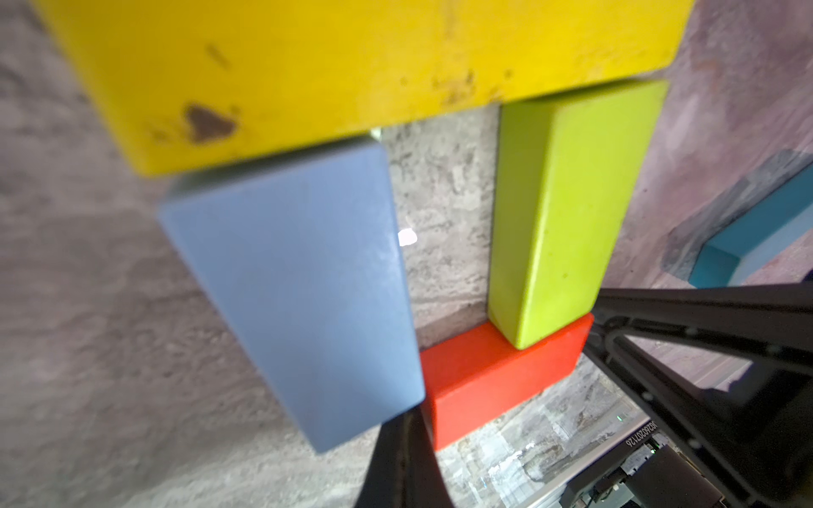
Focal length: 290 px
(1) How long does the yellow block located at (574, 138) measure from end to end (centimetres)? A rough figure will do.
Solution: 6cm.
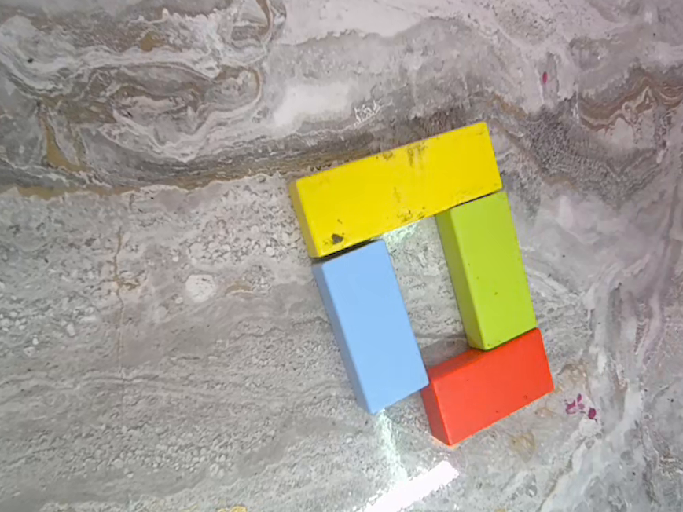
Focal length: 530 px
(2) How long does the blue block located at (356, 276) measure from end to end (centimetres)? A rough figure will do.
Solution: 6cm.
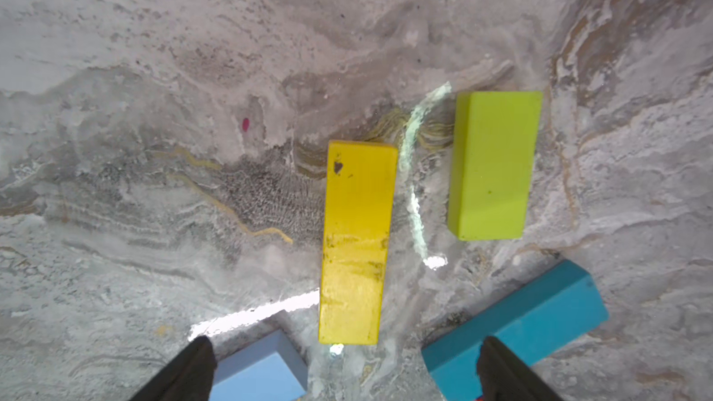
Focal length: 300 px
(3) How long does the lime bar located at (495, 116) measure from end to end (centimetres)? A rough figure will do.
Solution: 6cm.
